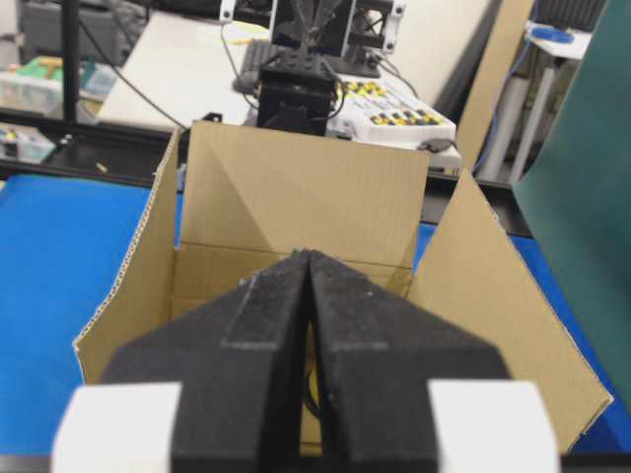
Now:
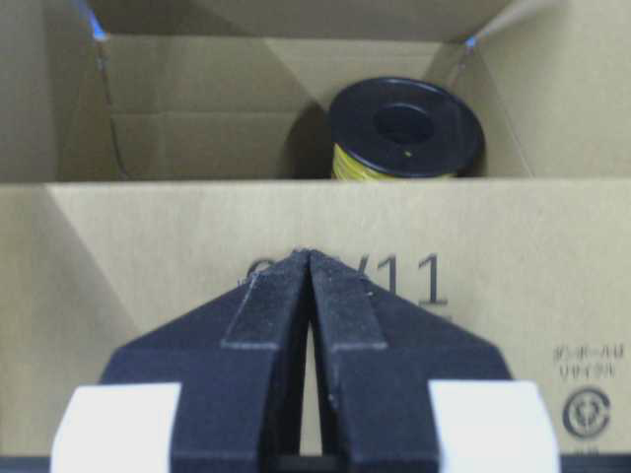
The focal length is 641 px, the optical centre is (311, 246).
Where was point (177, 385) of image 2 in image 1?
on the gripper
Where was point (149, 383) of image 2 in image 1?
on the gripper
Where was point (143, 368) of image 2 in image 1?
on the gripper
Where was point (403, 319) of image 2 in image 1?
on the gripper
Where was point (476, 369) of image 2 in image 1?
on the gripper
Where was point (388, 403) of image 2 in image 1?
on the gripper
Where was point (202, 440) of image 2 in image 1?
on the gripper
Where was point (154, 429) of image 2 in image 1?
on the gripper
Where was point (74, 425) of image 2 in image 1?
on the gripper
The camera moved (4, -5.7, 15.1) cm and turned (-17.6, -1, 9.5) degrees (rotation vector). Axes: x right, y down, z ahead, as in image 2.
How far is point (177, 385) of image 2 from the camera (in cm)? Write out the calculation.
Same point in image 1: it moves with the camera, so can't triangulate
Estimated depth ≈ 8.4 cm
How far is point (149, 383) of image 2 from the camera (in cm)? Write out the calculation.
Same point in image 1: it moves with the camera, so can't triangulate
Estimated depth ≈ 8.4 cm
